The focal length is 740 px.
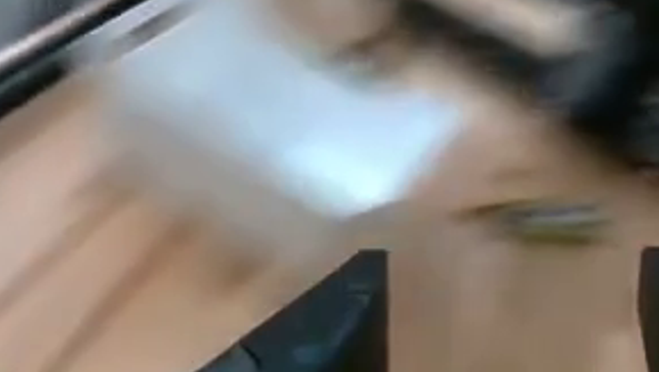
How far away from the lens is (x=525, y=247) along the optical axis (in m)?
0.52

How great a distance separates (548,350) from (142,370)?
24.2 cm

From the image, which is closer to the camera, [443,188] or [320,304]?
[320,304]

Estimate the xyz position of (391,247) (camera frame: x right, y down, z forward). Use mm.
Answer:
(42, 40, 491)

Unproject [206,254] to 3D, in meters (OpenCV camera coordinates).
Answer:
(-0.070, 0.040, 0.455)

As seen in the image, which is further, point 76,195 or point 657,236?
point 657,236

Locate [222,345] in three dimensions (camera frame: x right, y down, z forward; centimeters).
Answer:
(-5.5, 8.6, 41.6)

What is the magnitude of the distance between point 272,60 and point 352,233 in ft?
0.53

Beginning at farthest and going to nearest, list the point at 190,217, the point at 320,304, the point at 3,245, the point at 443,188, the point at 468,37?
the point at 468,37, the point at 443,188, the point at 190,217, the point at 3,245, the point at 320,304

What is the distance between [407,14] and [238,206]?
1.025 ft

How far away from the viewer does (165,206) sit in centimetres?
47.1

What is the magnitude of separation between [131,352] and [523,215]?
0.950ft

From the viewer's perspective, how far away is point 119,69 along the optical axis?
0.43 m

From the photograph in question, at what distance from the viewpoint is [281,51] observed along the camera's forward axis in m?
0.52

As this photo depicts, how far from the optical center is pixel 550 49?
69.4 centimetres

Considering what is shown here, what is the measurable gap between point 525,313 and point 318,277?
14.0 cm

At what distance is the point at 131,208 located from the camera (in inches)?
18.25

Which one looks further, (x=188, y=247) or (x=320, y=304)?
(x=188, y=247)

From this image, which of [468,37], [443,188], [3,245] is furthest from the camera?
[468,37]

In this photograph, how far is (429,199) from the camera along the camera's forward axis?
531mm

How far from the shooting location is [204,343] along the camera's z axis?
41.4 centimetres

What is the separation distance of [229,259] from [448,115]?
0.16 m

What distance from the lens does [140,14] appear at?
47.0 cm
